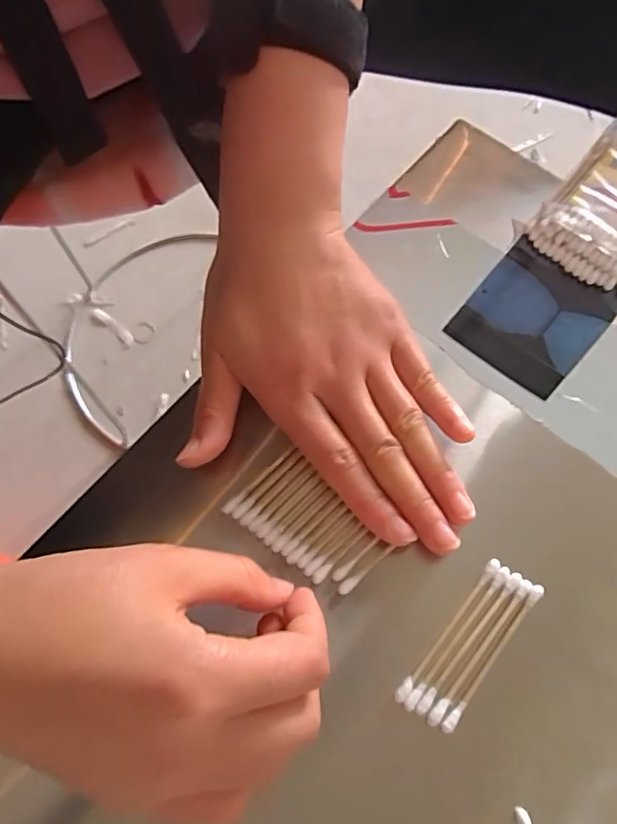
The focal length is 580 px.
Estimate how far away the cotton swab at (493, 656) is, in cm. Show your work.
Edge pixels: (538, 585), (446, 733)
Actual size ≈ 7.1 cm
Size in pixels = sqrt((538 - 446)^2 + (733 - 585)^2) = 174 px
Depth = focal length * actual size / size in pixels = 580 * 7.1 / 174 = 23.7 cm
